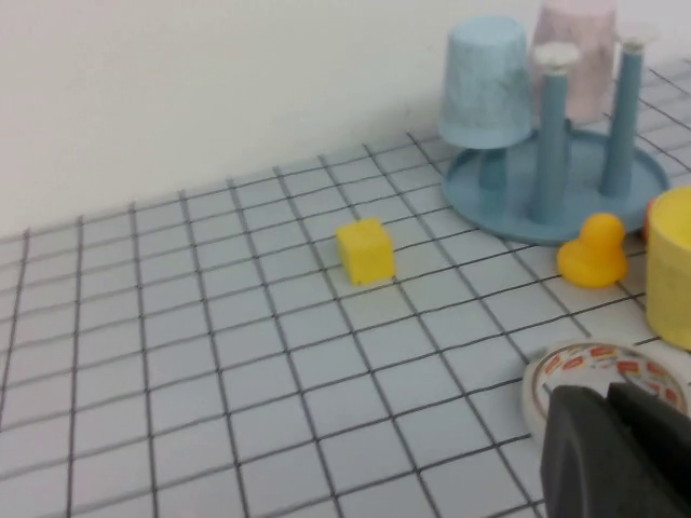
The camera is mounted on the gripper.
How far from the camera would you say the pink cup at (579, 54) is (inches)? No need to be exact. Answer: That's 19 inches.
How far from the camera would you say the tape roll at (590, 367) is (inches)? No need to be exact. Answer: That's 17 inches.
How far from the camera would you say the stand at (518, 220) is (inches)? No need to be exact. Answer: That's 22 inches.
How far from the camera would you say pixel (376, 36) is (inches)? No need to be exact. Answer: That's 26 inches.
